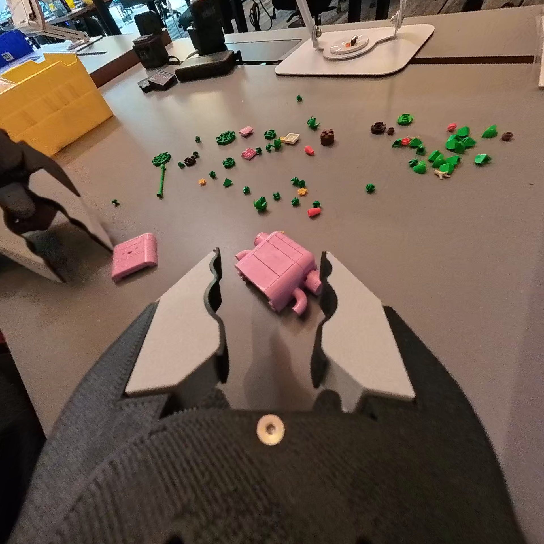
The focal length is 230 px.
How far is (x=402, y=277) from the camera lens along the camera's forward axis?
6.74 inches

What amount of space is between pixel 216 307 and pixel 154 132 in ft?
1.454

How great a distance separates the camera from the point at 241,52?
527 millimetres

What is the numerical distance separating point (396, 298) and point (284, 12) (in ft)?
13.346

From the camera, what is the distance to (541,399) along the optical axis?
0.394 ft

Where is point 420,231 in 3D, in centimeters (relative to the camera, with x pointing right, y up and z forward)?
(12.2, 3.3, 18.7)

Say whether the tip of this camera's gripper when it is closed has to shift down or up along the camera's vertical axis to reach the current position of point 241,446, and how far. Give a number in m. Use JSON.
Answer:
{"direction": "down", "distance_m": 0.051}

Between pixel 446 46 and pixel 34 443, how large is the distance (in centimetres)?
64.4

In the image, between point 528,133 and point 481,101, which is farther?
point 481,101

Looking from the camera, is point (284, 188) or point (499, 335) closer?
point (499, 335)

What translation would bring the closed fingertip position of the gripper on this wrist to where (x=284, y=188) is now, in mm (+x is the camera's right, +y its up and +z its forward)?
(14, 79, 101)

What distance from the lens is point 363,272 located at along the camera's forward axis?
181mm

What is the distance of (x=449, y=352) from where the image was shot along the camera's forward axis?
0.461 ft

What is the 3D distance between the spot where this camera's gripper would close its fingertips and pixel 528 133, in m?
0.273

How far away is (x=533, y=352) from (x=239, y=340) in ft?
0.592

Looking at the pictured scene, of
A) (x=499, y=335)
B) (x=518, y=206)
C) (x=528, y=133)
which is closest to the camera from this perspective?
(x=499, y=335)

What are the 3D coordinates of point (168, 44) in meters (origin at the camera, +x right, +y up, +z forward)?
(-0.340, 0.745, 0.748)

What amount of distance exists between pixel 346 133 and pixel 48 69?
52.4cm

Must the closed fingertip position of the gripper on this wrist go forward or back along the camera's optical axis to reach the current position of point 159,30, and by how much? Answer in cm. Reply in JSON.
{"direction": "forward", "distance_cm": 44.0}

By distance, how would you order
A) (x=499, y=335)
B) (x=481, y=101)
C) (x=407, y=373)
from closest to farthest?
(x=407, y=373) < (x=499, y=335) < (x=481, y=101)

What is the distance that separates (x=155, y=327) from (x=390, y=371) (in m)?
0.077

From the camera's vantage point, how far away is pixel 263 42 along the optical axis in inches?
20.85

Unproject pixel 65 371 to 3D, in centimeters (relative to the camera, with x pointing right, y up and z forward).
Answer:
(-17.7, -8.6, 19.6)

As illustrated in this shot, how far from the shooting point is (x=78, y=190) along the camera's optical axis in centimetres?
36.2

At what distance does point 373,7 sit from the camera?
248.3 cm

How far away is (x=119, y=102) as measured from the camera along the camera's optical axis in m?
0.541

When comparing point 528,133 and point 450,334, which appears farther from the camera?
point 528,133
